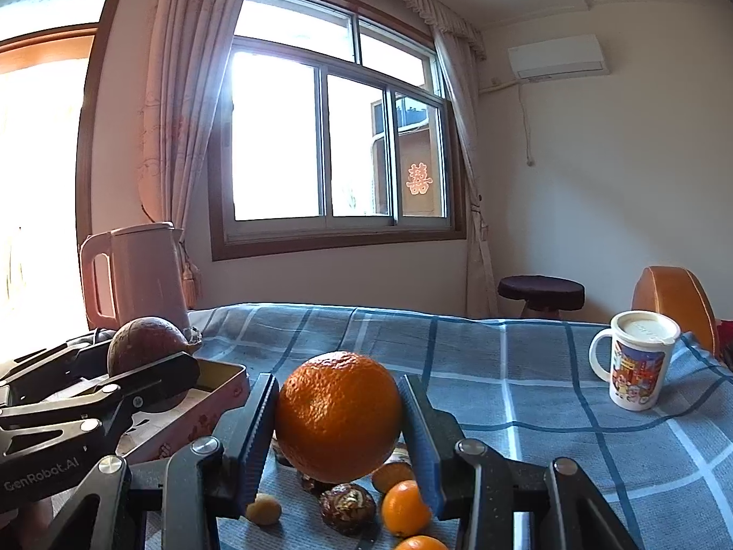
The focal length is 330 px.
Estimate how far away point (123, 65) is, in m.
0.847
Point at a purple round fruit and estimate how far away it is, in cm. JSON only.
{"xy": [145, 340], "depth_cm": 14.2}
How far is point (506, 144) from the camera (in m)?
2.156
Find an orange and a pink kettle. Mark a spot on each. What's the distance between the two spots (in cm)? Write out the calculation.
Orange: at (338, 413), depth ≈ 9.6 cm
Pink kettle: at (142, 255), depth ≈ 47.1 cm
Gap across the image ≈ 33.4 cm
Depth gap = 47.1 − 9.6 = 37.5 cm
Total distance = √(gap across the image² + depth gap²) = √(33.4² + 37.5²) = 50.2 cm
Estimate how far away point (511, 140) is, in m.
2.109
